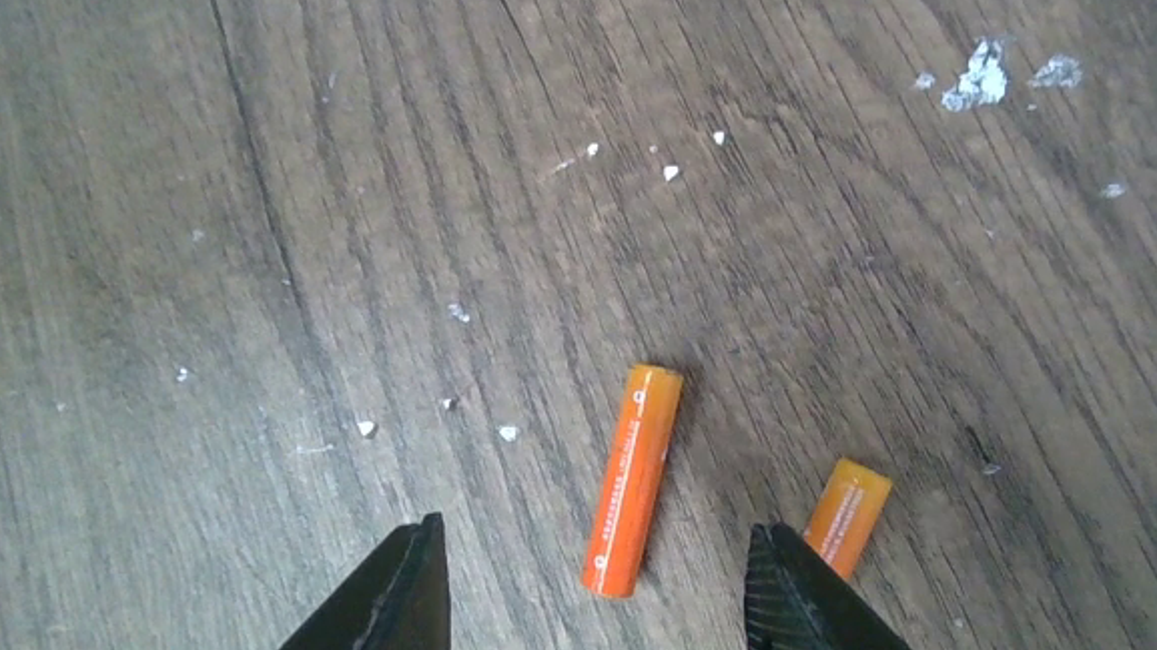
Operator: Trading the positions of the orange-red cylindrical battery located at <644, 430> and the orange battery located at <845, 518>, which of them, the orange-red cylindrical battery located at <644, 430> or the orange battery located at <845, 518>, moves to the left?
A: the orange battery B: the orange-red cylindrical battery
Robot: A
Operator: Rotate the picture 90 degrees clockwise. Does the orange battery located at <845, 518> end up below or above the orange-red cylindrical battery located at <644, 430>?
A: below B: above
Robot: A
